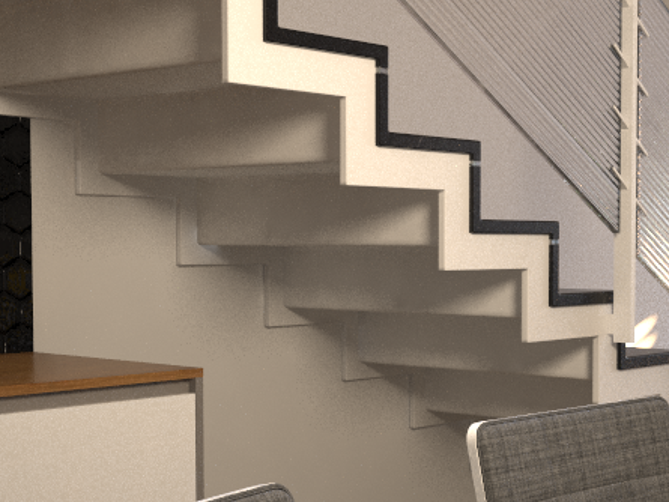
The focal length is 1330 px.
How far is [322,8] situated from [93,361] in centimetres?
139

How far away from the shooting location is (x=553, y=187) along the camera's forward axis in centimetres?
460

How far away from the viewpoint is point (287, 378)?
3.72 meters

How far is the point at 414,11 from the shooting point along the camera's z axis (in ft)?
8.73

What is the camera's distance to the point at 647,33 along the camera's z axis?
326 centimetres

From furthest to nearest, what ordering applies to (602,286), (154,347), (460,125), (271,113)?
1. (602,286)
2. (460,125)
3. (154,347)
4. (271,113)

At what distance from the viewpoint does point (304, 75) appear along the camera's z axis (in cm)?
252

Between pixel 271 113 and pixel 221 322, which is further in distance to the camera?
pixel 221 322

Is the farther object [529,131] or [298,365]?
[298,365]

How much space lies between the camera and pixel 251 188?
10.9 ft

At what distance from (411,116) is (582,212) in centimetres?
96

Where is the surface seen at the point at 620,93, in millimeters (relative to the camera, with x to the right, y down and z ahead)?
(690, -381, 3185)

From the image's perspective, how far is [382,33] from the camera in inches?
157

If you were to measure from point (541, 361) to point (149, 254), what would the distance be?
3.38 feet

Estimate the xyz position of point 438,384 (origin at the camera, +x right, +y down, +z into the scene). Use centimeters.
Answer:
(32, 41, 405)

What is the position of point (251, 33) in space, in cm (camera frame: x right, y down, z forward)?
(-14, -39, 243)

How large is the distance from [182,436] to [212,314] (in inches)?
34.3

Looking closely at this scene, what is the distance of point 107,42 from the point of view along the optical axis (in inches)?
107

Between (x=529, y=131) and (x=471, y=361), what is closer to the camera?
(x=529, y=131)

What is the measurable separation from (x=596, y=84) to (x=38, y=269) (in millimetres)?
1365

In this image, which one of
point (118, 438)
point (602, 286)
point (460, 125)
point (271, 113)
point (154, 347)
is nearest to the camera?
point (118, 438)

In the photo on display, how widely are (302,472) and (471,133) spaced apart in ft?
4.09

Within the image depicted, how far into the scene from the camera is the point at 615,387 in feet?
10.8
